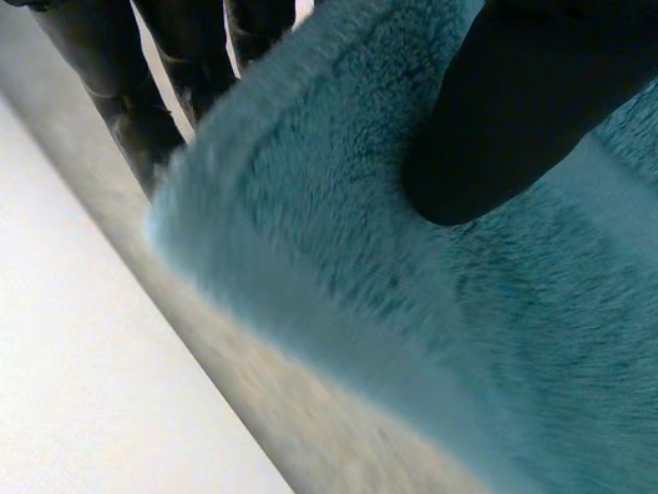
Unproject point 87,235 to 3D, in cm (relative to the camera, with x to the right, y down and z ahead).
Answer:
(-37.2, -1.8, 75.3)

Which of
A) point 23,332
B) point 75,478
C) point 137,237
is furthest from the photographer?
point 137,237

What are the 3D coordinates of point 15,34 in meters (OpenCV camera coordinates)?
(-0.629, -0.427, 0.978)

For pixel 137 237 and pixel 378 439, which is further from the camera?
pixel 137 237

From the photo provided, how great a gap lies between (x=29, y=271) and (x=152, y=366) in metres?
0.23

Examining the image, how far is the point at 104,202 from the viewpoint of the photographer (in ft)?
2.56

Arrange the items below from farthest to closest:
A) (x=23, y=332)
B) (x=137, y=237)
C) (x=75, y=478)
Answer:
1. (x=137, y=237)
2. (x=23, y=332)
3. (x=75, y=478)

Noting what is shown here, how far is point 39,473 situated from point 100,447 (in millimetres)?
61

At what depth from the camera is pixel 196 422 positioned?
581mm

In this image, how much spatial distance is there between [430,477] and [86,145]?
0.73 meters

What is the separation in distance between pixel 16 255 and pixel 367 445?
553mm

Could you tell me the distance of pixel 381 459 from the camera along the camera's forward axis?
1.746 feet

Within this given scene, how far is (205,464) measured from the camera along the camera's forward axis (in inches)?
21.65

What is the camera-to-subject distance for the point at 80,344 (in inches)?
24.53

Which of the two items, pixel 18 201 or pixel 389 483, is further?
pixel 18 201

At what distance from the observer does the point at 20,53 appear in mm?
960

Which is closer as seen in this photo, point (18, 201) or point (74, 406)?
point (74, 406)

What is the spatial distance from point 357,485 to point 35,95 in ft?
2.89

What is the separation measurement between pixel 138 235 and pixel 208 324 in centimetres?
19.4

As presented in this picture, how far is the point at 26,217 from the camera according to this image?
0.75 metres

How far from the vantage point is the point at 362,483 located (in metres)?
0.54

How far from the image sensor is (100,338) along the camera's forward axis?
63.6 cm

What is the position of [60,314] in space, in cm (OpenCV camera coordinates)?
(-35.6, 9.0, 64.6)
